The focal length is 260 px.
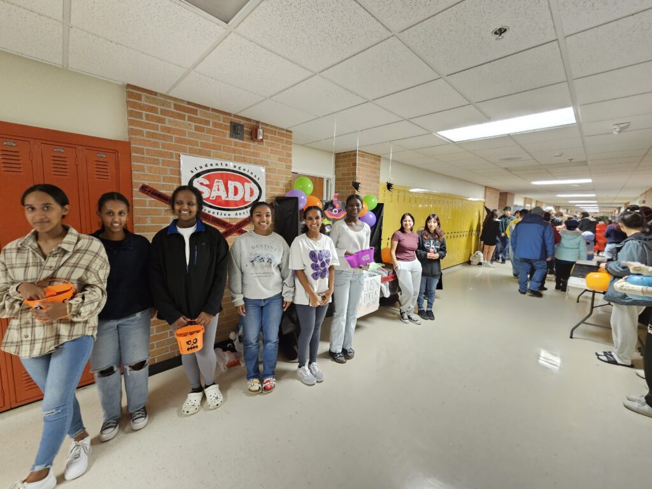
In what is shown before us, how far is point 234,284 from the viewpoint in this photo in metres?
2.04

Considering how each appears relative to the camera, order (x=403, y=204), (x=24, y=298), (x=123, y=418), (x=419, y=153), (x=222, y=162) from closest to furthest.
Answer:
(x=24, y=298) < (x=123, y=418) < (x=222, y=162) < (x=419, y=153) < (x=403, y=204)

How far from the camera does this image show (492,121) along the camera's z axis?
2922 millimetres

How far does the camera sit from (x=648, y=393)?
2.04 metres

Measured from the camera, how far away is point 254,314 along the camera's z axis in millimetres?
2100

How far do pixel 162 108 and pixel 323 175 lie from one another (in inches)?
100

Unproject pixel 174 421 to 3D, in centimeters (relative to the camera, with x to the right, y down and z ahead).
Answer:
(-107, 126, 187)

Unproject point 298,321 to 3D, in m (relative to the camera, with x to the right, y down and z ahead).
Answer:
(-0.25, 0.71, 2.43)

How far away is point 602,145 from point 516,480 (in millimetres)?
4340

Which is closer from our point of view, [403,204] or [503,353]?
[503,353]

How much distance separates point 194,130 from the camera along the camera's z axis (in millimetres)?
2568

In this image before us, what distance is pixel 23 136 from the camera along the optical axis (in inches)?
71.9

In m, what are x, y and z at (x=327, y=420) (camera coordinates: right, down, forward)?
(0.01, 1.27, 1.90)

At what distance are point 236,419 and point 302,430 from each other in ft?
1.61

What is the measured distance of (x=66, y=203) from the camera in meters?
1.43

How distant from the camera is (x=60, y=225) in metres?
1.44

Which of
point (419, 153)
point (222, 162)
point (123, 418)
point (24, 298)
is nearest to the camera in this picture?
point (24, 298)

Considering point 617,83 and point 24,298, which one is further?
point 617,83

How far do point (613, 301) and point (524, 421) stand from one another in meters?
1.60

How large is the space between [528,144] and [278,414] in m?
4.55

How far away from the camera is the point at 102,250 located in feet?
4.89

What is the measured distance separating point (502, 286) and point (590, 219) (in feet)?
13.7

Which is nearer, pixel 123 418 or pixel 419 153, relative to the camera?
pixel 123 418
